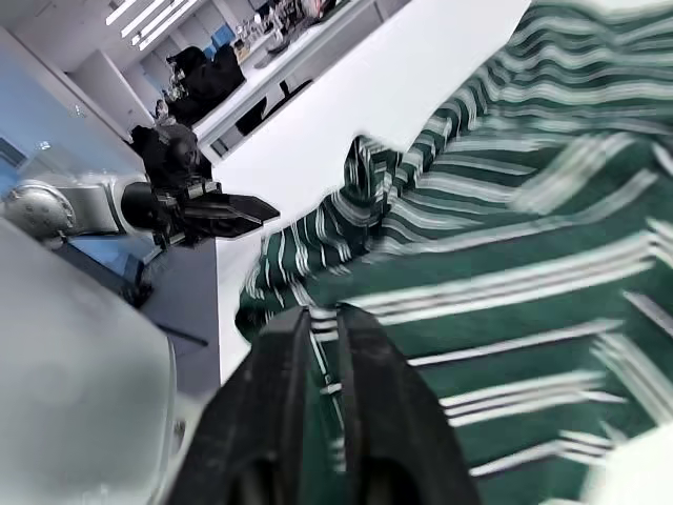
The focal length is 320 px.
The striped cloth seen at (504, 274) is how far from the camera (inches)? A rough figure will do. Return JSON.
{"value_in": 6}
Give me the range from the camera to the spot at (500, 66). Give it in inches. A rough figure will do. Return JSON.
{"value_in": 10}
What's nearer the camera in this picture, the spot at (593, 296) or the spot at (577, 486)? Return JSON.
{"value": "spot at (577, 486)"}
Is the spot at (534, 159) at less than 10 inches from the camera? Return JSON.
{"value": true}
